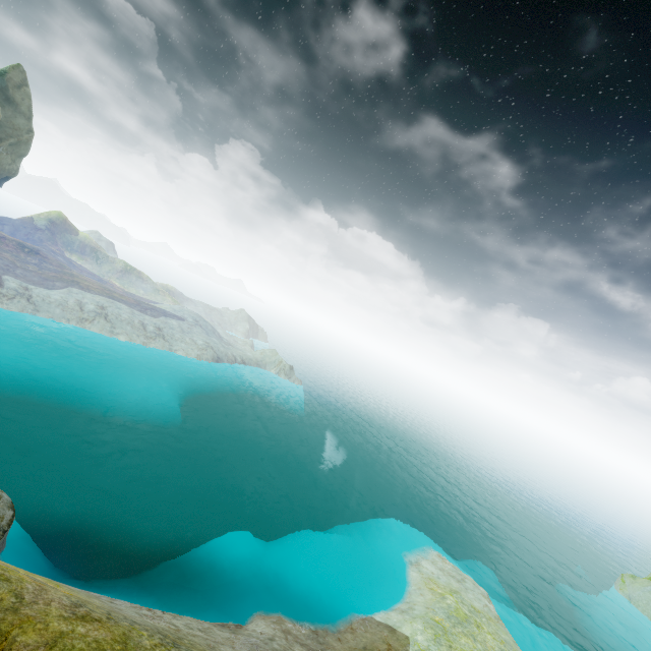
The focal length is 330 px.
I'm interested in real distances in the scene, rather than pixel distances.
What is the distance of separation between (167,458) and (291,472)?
1978cm

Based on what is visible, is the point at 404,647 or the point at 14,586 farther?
the point at 404,647

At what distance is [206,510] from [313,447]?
1047 inches

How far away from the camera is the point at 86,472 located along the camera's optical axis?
3017 centimetres

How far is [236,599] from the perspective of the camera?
15820 mm

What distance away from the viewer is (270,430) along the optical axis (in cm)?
5606

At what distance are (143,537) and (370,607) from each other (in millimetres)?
20741

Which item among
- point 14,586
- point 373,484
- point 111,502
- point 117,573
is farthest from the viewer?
point 373,484

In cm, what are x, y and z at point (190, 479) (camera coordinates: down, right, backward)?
(1690, -1478, -3569)

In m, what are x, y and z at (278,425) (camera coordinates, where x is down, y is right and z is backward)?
(17.61, -8.31, -57.22)

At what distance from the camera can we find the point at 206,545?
19391 mm

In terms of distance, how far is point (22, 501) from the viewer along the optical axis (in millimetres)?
26062

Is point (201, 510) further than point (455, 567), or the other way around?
point (201, 510)

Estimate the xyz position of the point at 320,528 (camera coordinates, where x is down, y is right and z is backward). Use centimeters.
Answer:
(2439, -55, -3912)

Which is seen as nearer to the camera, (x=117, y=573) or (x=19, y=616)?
(x=19, y=616)

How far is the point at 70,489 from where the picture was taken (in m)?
28.8

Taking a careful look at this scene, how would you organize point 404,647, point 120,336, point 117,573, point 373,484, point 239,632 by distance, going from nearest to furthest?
point 239,632, point 404,647, point 117,573, point 120,336, point 373,484

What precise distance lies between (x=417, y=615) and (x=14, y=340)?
40.7 m

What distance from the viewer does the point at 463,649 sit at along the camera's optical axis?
1616cm

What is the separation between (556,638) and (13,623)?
3437 centimetres

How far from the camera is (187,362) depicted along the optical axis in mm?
46812

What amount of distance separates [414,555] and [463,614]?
5.55 m

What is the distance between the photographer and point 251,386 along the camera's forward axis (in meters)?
59.5
